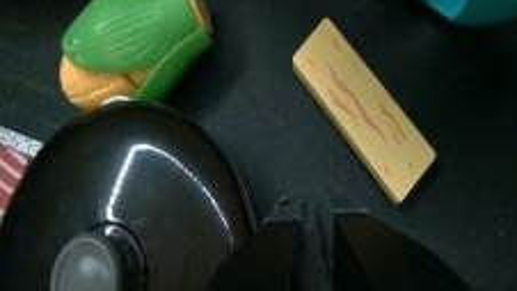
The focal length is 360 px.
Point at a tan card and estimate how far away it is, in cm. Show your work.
Pixel: (362, 106)
Edge pixels: (339, 128), (386, 92)
Size in pixels = sqrt((386 - 339)^2 + (128 - 92)^2) = 59 px
Real size: about 2.6 cm
Distance = focal length * real size / size in pixels = 360 * 2.6 / 59 = 15.9 cm
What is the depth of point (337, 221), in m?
0.111
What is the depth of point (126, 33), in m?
0.156
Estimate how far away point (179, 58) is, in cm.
16.4
